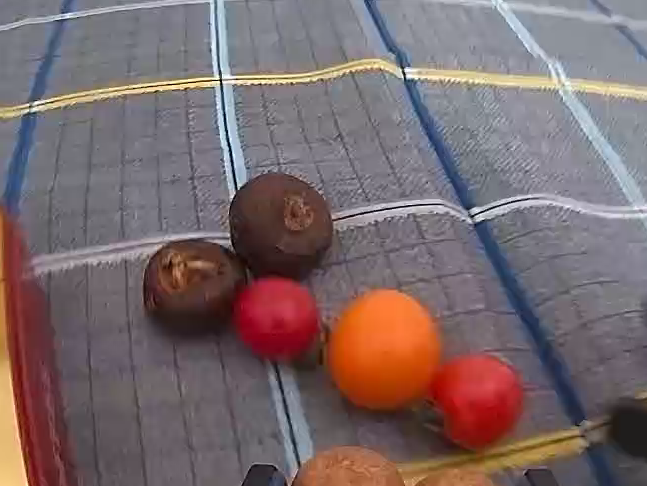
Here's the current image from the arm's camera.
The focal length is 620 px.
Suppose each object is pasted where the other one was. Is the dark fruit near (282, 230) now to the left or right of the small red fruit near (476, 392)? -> right
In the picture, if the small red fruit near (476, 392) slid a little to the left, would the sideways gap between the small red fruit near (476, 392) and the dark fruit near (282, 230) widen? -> no
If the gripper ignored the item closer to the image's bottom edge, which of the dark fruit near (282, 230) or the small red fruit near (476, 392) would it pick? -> the dark fruit
